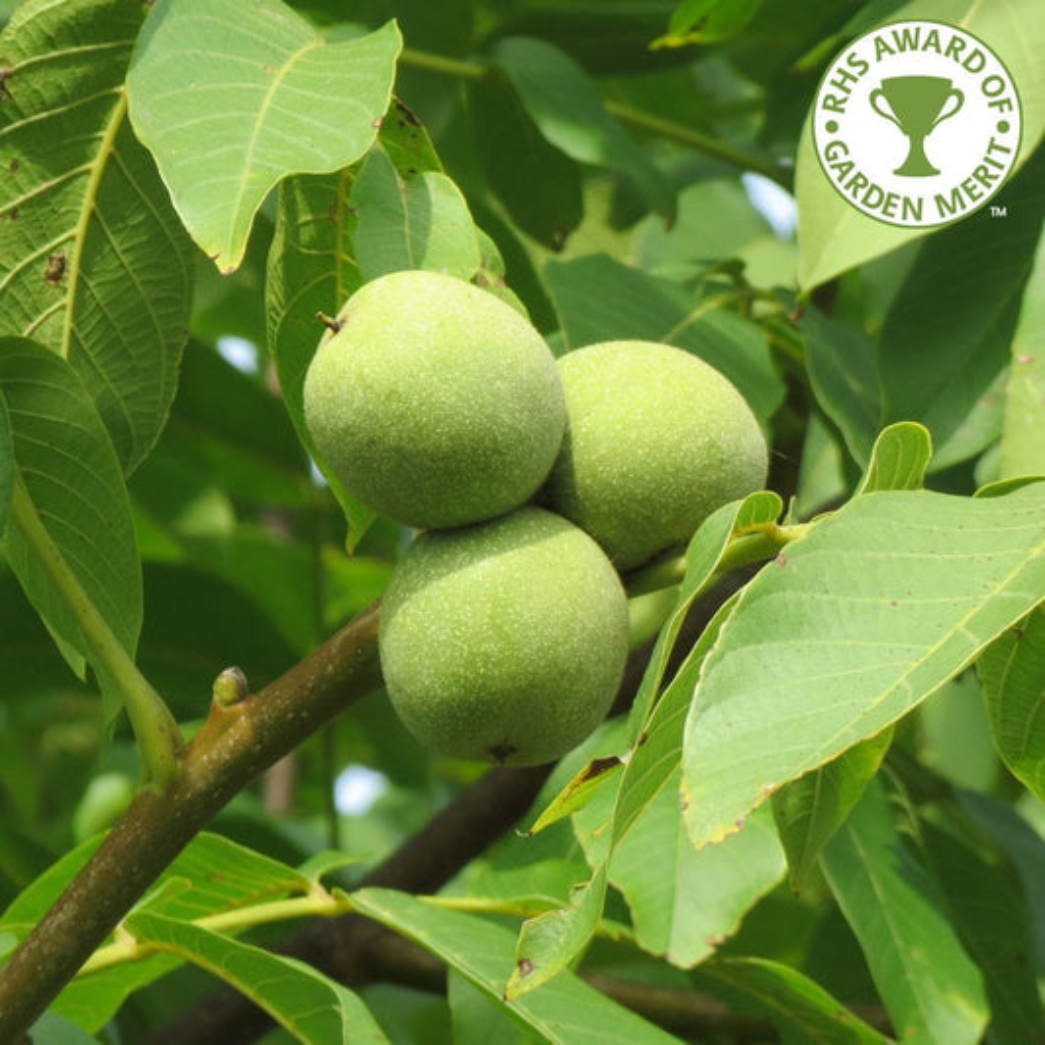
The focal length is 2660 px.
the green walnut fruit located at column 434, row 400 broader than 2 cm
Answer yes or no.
yes
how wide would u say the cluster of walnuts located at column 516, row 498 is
8.4 cm
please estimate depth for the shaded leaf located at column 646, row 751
42.2 cm
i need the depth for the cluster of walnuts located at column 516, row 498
48.0 cm
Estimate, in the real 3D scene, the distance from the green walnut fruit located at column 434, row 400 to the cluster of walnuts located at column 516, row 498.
2.5 cm
